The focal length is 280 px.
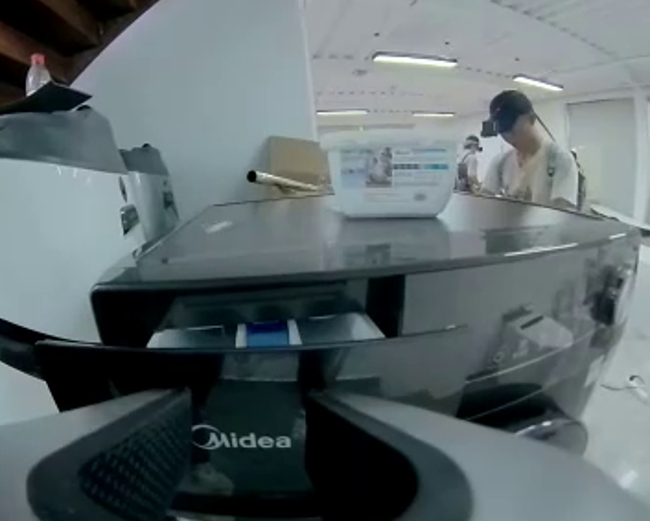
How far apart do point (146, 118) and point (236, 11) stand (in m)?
0.799

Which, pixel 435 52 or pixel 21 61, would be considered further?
pixel 435 52

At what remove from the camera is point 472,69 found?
3.968 metres

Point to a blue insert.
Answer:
[266,334]

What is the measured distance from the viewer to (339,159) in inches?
12.43

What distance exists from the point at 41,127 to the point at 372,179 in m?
0.476

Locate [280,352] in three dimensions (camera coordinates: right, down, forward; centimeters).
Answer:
(-1.6, 3.5, 10.2)

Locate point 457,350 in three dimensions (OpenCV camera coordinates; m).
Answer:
(0.059, 0.039, 0.119)

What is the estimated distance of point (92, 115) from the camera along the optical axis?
14.46 inches

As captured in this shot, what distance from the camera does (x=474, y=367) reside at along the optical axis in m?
0.203

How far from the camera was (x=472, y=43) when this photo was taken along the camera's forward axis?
123.74 inches

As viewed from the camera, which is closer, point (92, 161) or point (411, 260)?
point (411, 260)

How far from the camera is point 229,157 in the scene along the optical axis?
1423mm

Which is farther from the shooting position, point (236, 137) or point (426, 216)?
point (236, 137)

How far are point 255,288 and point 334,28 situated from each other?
144.12 inches

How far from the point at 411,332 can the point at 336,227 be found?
0.144 metres

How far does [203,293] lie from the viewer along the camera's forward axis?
0.155 meters

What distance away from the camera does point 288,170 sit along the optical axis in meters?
1.423
